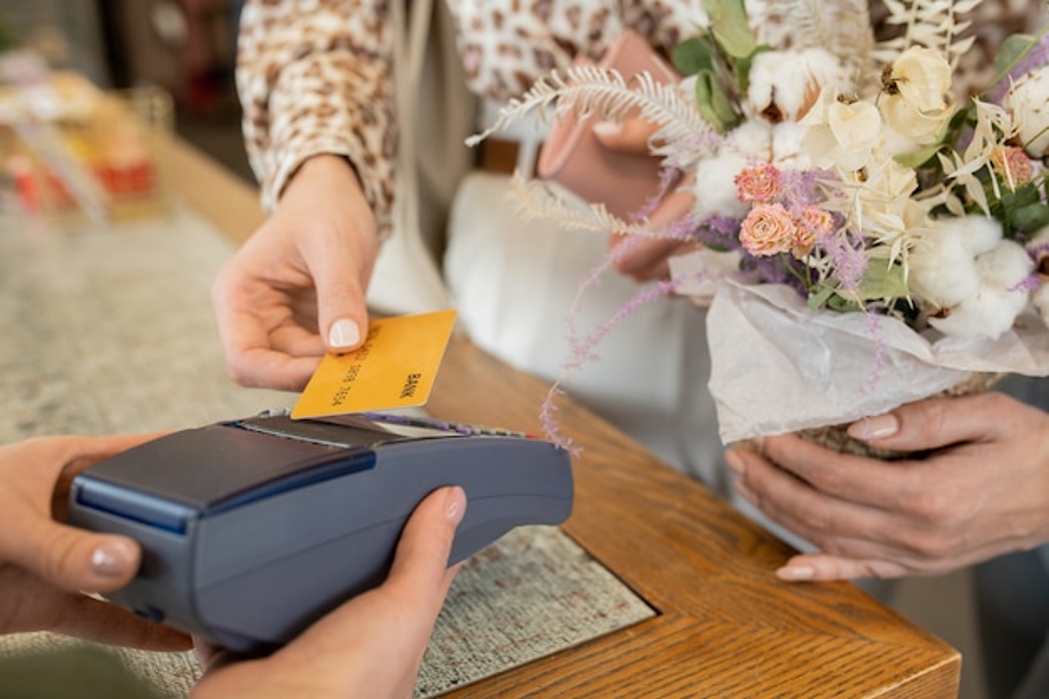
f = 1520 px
<question>Based on this photo, what's the distance between the dried fern frond at (614, 106) and the pink leather wallet at (602, 161) in centimeters?</question>
<answer>16.9 cm</answer>
<question>The white rose at (917, 94) and the cotton flower at (791, 82): distance in centimeters?</question>
<answer>7.5 cm</answer>
<question>how far between the spot at pixel (443, 486) and the spot at pixel (659, 557)
Use centimeters.</question>
<answer>20.1 cm</answer>
<question>Is the cotton flower at (791, 82) more in the foreground than the pink leather wallet? Write 1 for yes and 0 for no.</question>
<answer>1</answer>
<question>Compared to the spot at pixel (206, 538), how much farther from the lens is the dried fern frond at (614, 106) in centimeters?</question>
<answer>20.9 cm</answer>
<question>How far back from the lens is the white rose at (917, 94) in centimeters?</question>
<answer>79.4 cm</answer>
<question>Ranking the spot at pixel (659, 557) and the spot at pixel (443, 486) by distance from the camera, which comes out farther?</question>
<answer>the spot at pixel (659, 557)</answer>
<question>Please tell me the depth of the spot at pixel (458, 201) as seen from the camera. Use centimeters.</question>
<answer>140.2 cm</answer>
